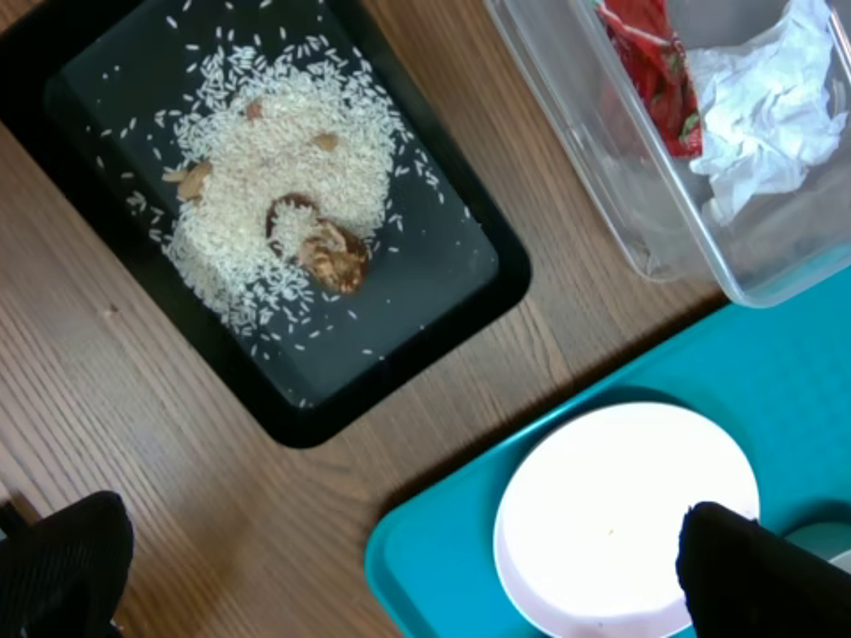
From the hand's current position, the teal tray at (814, 374) is to the right.
The distance from the camera to the smaller plate at (608, 484) is 403 mm.
The black tray at (84, 68) is located 340 mm from the end effector's fingertips.
In the left-right direction, the smaller plate at (608, 484) is displaced from the claw by 140 mm right.
The scene depth at the teal tray at (814, 374) is 401 mm.
